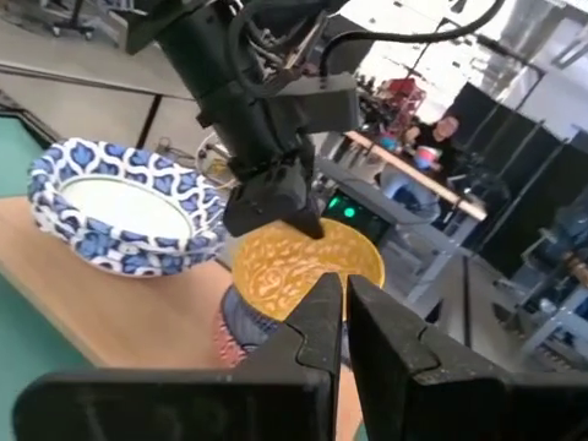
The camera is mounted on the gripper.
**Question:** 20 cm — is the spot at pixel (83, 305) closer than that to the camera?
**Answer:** no

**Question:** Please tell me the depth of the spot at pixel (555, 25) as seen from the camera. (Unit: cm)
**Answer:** 395 cm

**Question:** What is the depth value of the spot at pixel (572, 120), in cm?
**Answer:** 410 cm

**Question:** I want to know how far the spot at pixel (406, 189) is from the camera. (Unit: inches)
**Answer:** 130 in

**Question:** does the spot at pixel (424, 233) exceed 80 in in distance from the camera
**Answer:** yes

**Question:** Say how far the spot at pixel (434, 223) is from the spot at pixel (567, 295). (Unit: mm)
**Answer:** 1296 mm

